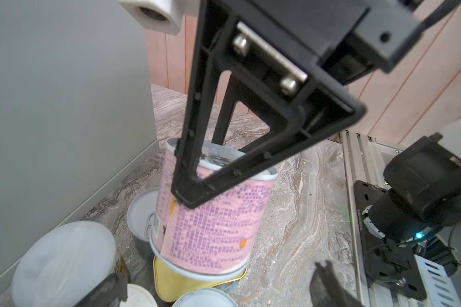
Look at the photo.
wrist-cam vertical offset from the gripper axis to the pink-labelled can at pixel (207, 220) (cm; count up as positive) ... +1.9
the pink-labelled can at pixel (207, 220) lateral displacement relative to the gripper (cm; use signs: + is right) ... -0.3
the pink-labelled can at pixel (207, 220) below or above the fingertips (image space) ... above
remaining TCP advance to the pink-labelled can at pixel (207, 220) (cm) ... 2.1
